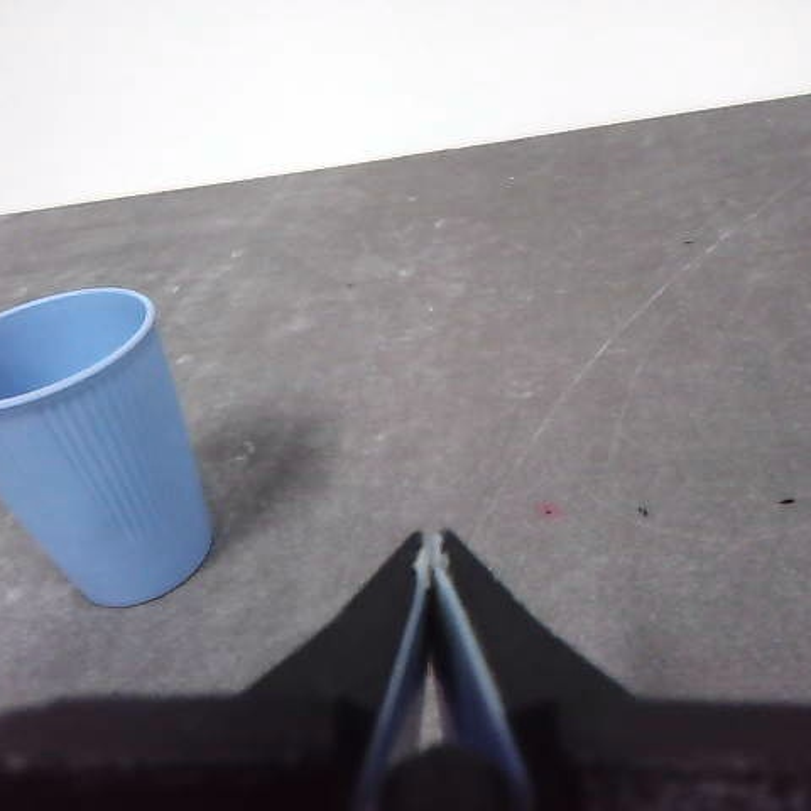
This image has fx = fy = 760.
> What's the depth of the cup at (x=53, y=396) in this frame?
242 millimeters
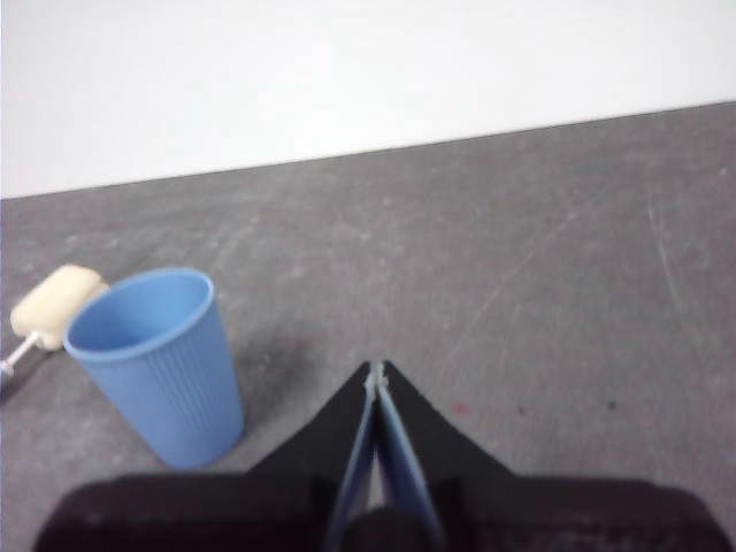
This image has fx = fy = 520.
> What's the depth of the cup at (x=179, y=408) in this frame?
294 millimeters
